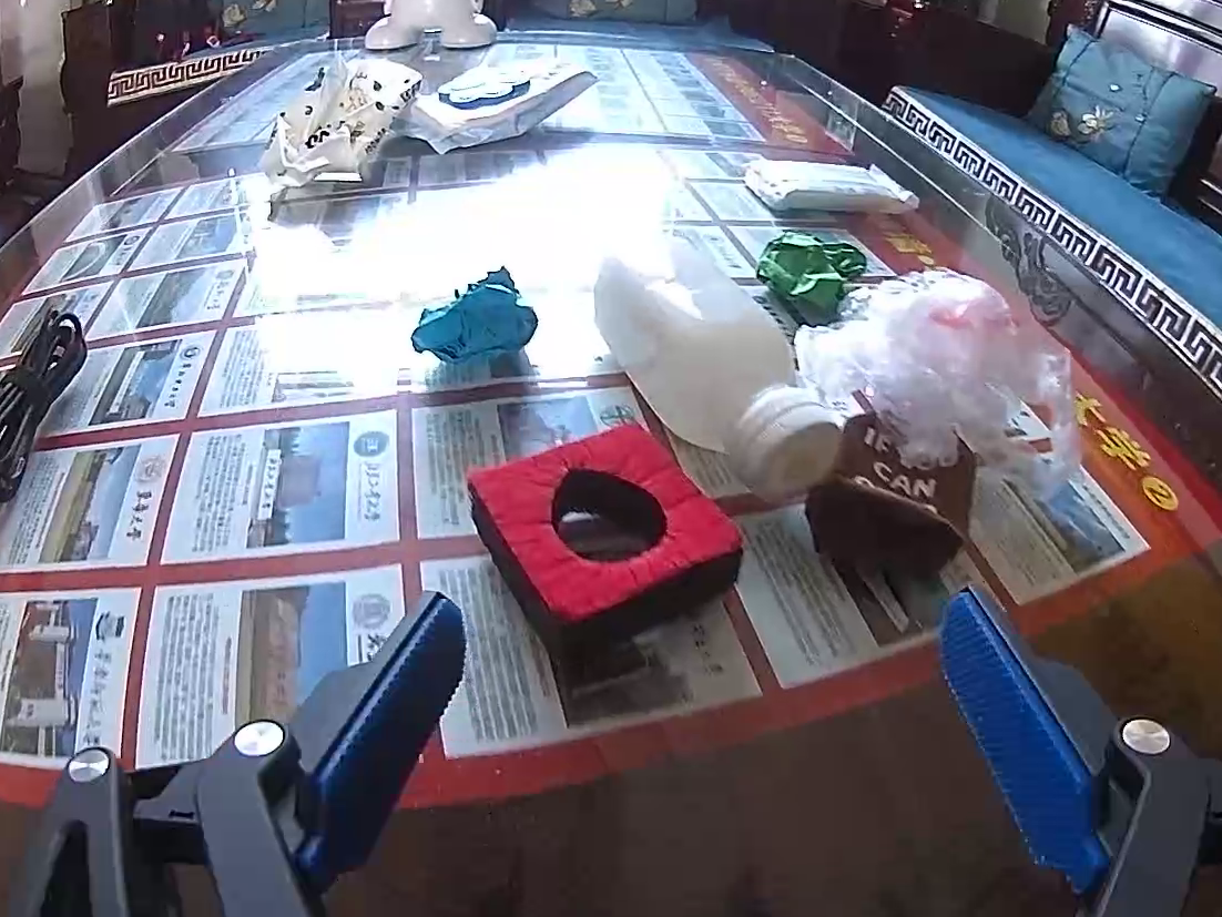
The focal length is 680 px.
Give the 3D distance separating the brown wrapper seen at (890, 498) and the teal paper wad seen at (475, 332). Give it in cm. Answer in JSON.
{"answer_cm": 18.4}

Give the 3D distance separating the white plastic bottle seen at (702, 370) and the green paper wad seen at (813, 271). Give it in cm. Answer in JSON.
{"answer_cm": 15.0}

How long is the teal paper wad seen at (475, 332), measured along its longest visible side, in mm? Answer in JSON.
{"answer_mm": 47}

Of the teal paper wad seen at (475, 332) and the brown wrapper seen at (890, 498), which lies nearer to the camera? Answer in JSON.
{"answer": "brown wrapper"}

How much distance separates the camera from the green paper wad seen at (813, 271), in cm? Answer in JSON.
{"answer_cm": 37.5}

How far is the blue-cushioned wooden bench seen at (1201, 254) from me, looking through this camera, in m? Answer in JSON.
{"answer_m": 1.009}

